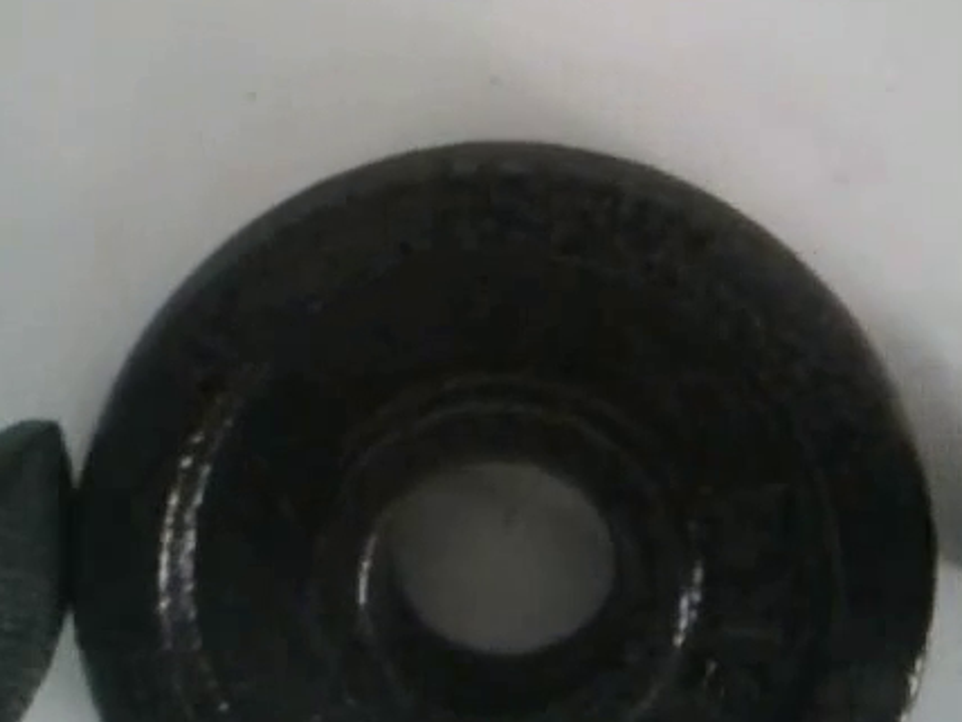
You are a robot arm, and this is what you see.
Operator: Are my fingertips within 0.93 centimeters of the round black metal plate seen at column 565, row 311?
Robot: No
